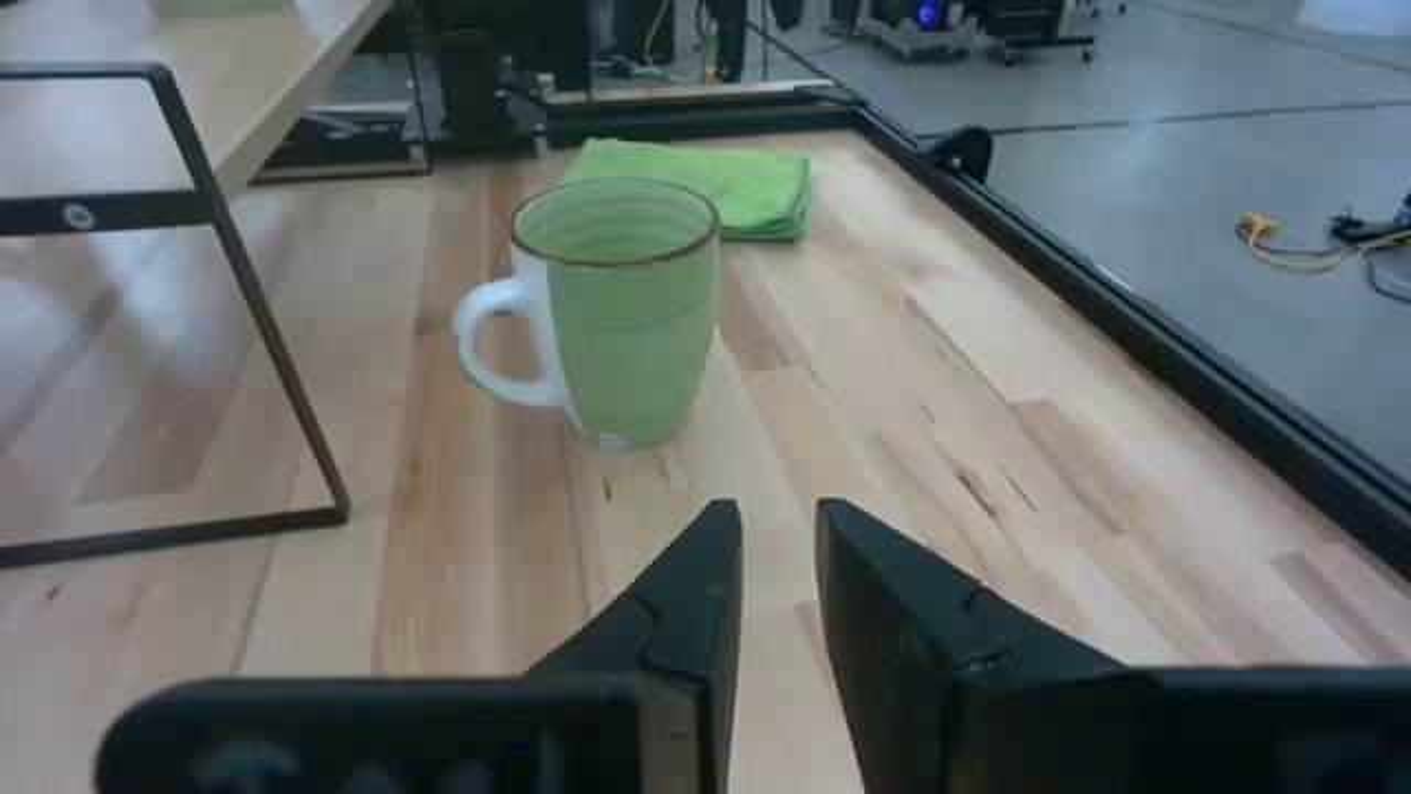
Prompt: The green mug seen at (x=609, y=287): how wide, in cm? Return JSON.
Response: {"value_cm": 9.2}

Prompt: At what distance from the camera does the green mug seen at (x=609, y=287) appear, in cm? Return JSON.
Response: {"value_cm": 27.4}

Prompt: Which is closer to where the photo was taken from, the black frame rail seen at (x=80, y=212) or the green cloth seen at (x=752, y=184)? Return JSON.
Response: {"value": "black frame rail"}

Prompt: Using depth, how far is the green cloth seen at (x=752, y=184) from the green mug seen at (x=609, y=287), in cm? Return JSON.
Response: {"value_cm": 32.6}

